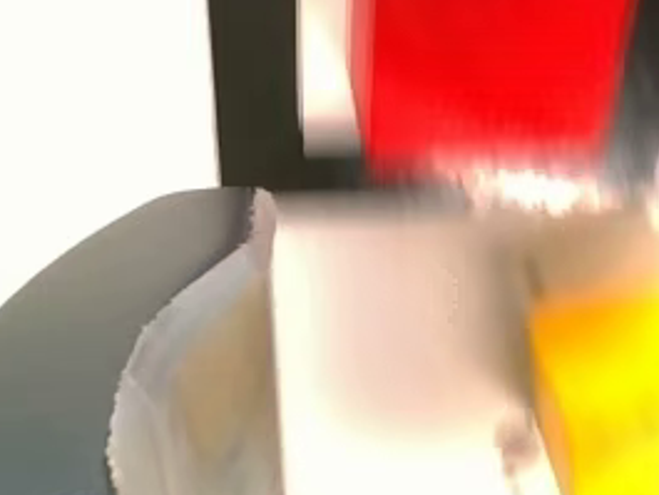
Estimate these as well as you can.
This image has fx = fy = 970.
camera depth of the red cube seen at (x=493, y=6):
160 mm.
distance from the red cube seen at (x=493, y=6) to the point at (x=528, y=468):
131 mm.
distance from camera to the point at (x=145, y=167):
197 mm.
